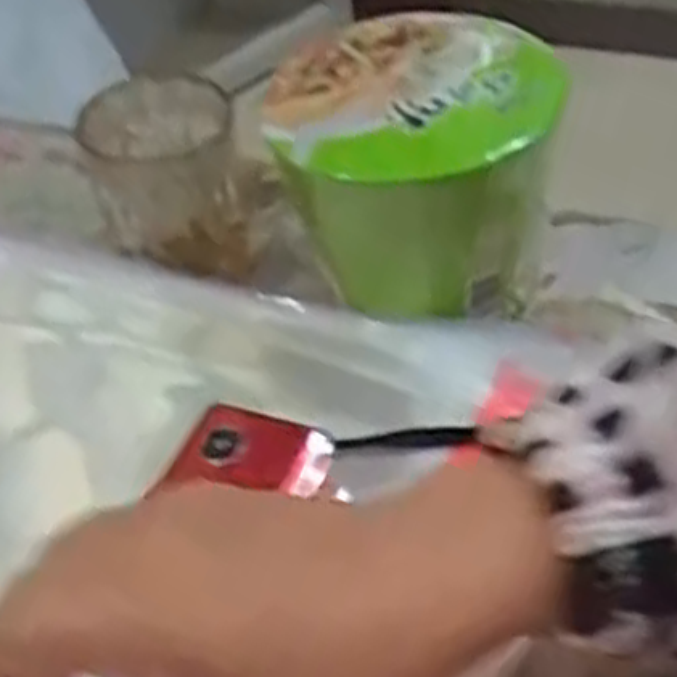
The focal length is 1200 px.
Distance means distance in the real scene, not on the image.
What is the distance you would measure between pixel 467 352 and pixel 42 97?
991mm

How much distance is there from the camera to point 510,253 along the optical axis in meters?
0.519

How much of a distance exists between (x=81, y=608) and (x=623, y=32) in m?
2.702

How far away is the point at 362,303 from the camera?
0.556m

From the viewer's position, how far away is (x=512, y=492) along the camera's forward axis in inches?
12.26

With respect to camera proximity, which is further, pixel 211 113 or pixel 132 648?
pixel 211 113

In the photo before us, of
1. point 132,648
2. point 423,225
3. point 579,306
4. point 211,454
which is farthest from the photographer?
point 579,306

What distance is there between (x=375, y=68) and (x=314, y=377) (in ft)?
0.474

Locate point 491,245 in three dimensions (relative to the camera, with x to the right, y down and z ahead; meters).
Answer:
(0.066, -0.041, 0.517)

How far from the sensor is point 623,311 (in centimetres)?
56.2

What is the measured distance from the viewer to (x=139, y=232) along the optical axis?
23.55 inches

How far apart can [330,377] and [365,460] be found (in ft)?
0.179

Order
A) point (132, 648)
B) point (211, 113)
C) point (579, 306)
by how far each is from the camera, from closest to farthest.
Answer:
point (132, 648) < point (579, 306) < point (211, 113)

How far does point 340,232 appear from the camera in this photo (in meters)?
0.527

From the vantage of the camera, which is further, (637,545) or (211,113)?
(211,113)

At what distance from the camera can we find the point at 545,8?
2.827m

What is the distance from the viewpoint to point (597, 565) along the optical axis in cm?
30.4

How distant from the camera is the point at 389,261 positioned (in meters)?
0.533

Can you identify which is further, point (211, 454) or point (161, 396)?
point (161, 396)

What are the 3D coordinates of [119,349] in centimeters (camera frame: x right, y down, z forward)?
(-10.3, 0.5, 57.4)

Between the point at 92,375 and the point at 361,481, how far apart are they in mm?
161

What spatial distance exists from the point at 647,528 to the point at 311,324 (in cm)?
26.3

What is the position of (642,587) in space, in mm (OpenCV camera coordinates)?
(79, 64, 306)
